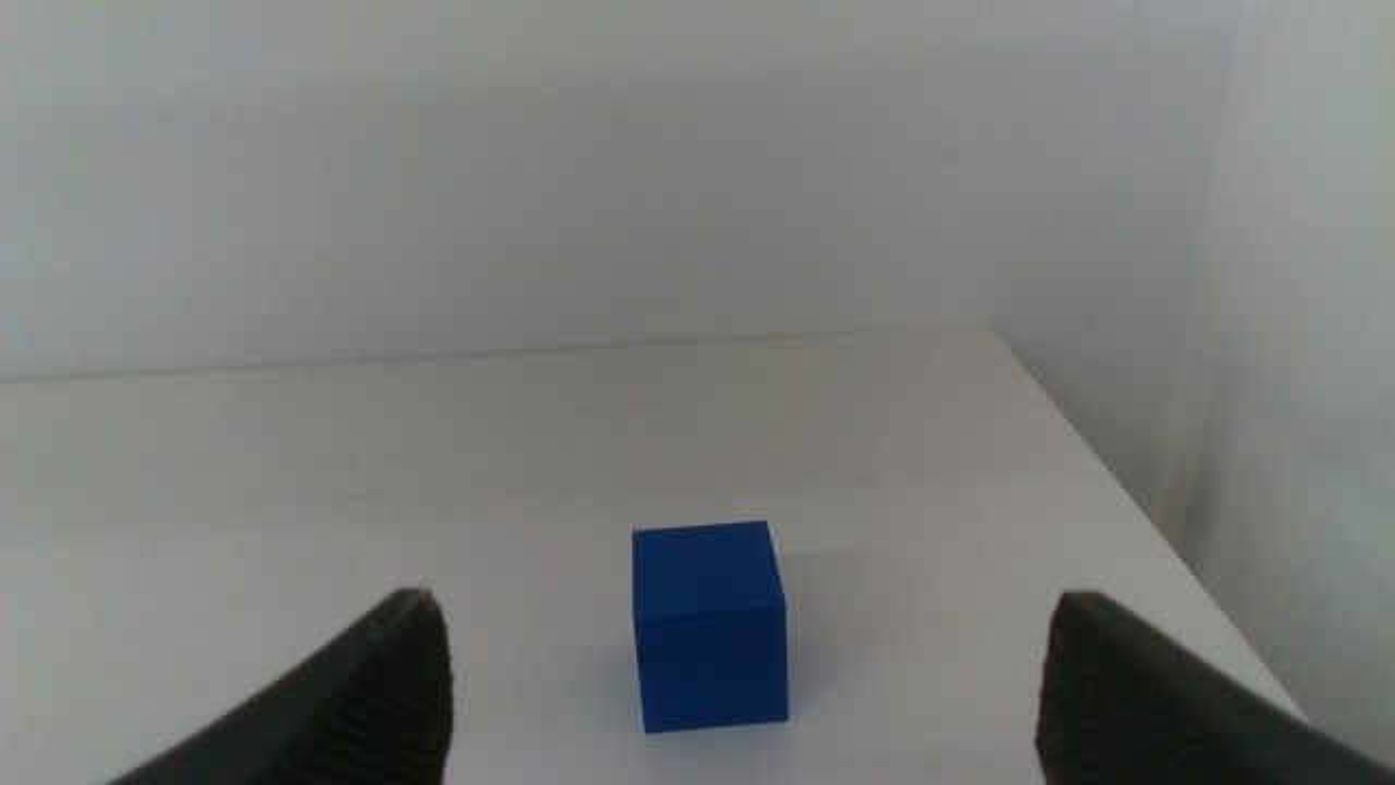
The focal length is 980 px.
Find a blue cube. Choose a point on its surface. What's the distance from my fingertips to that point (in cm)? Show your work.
Where the fingertips would meet: pixel (743, 663), depth ≈ 11.9 cm
Blue cube: pixel (709, 622), depth ≈ 31.4 cm
Ahead = object depth − fingertip depth = 31.4 − 11.9 = 19.5 cm
Right of the fingertips ≈ 0.1 cm
Down from the fingertips ≈ 4.0 cm
Straight-line distance = √(ahead² + right² + down²) = √(19.5² + 0.1² + 4.0²) = 19.9 cm
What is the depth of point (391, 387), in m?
0.630
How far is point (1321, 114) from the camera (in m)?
0.508
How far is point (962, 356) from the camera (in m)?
0.621
